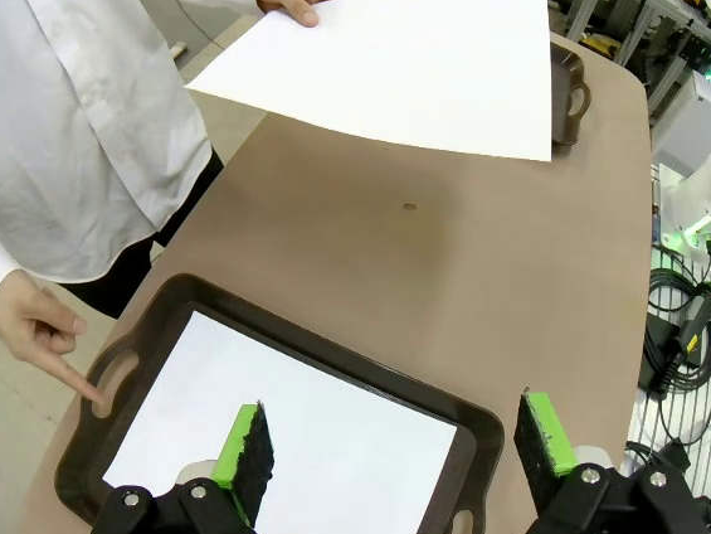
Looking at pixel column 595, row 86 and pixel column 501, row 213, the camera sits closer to pixel column 501, row 213.
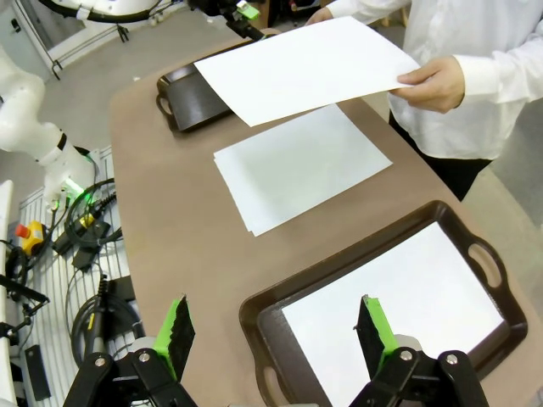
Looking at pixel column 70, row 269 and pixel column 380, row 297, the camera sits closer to pixel column 380, row 297.
